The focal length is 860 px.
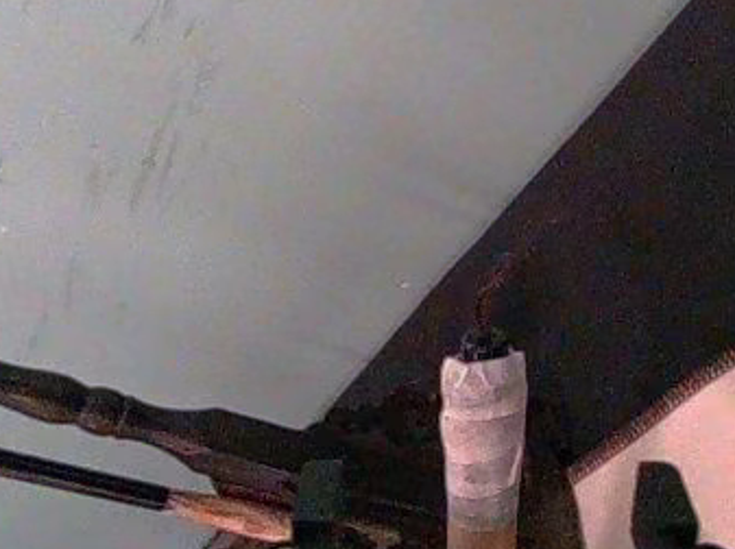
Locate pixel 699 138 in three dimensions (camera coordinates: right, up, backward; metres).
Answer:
(0.118, 0.048, -0.293)

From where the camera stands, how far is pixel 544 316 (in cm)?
35.4

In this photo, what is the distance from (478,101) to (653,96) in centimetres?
7.9

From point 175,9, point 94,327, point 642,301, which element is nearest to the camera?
point 642,301

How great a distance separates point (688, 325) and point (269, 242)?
0.232 meters

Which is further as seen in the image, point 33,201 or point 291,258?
point 291,258

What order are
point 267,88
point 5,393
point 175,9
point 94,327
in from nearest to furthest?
point 5,393 → point 175,9 → point 267,88 → point 94,327

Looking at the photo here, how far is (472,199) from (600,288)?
11.1 centimetres

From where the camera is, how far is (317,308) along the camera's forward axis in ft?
1.589

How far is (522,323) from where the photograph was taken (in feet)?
1.208

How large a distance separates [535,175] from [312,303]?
150mm

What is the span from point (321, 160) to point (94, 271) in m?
0.144

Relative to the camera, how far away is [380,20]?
344 millimetres

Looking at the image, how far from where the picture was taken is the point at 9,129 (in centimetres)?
38.9

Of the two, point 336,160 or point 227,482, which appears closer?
point 227,482

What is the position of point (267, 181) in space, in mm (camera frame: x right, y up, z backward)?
(-47, 44, -413)

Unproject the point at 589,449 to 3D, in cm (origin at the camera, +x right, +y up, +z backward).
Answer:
(7.9, -6.2, -30.2)

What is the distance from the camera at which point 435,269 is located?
458 mm

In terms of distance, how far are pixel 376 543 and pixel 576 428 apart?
9.5cm

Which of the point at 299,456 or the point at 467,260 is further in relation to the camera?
the point at 467,260

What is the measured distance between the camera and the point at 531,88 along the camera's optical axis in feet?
1.205

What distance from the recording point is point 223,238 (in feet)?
1.455

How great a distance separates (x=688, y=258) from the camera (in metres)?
0.283
